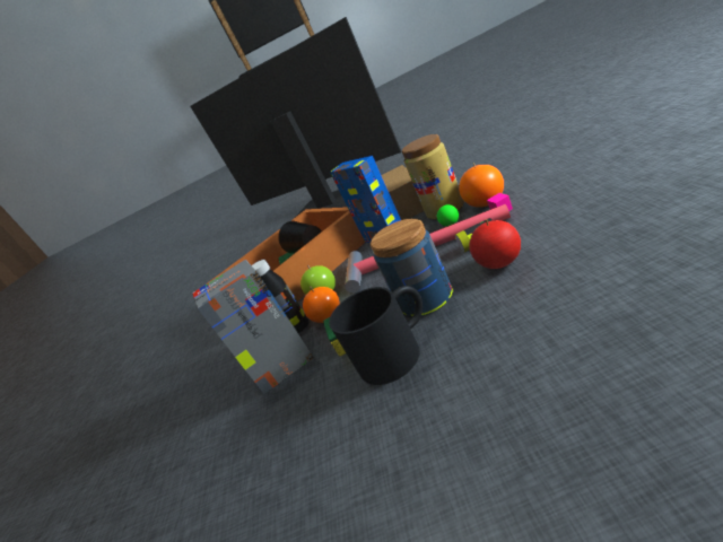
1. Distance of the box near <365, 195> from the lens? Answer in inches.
31.6 inches
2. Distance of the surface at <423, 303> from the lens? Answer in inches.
22.7 inches
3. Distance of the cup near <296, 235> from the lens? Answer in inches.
33.4 inches
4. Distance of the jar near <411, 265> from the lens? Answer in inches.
21.6 inches
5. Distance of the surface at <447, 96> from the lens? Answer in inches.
72.0 inches
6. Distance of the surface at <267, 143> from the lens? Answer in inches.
46.8 inches
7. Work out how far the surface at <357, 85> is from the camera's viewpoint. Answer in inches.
40.0 inches
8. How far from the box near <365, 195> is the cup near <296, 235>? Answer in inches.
6.4 inches
